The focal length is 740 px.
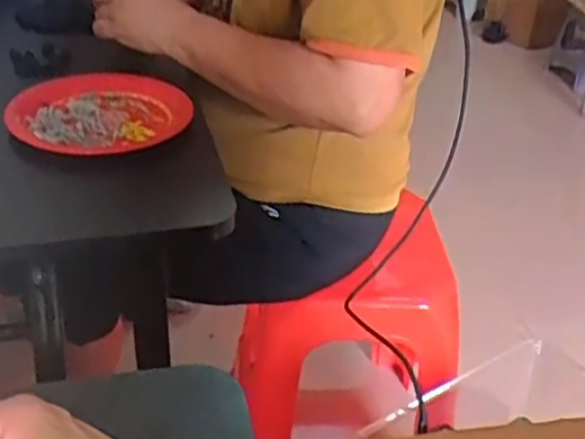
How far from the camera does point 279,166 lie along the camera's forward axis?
2.712 ft

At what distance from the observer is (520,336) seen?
163.8 cm

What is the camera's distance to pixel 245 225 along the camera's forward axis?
841mm

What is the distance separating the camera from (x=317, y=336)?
1.073 metres

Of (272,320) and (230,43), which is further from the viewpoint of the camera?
(272,320)

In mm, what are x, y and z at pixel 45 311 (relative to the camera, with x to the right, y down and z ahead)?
(-226, 84, 680)

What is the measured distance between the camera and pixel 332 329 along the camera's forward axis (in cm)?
105.1

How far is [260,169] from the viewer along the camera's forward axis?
83.8 centimetres

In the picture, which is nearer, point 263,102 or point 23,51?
point 263,102

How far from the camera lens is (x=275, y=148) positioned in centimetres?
81.1

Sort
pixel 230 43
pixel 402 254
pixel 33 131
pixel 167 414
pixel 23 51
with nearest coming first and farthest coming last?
pixel 167 414
pixel 33 131
pixel 230 43
pixel 23 51
pixel 402 254

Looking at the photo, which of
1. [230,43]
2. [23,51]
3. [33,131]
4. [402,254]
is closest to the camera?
[33,131]

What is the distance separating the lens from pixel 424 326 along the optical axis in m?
0.976

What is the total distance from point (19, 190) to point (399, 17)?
38.0 cm

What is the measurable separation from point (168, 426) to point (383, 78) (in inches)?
16.22

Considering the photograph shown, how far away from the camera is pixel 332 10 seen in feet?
2.340

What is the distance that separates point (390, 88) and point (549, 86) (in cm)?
219.3

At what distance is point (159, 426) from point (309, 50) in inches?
15.44

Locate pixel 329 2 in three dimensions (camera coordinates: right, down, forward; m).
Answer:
(0.035, -0.209, 0.709)

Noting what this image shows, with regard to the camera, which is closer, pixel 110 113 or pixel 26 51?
pixel 110 113

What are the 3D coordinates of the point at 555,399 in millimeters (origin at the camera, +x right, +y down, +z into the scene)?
(317, 217, 880)

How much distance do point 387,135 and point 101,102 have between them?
0.304 meters

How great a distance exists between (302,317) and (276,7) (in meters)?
0.478
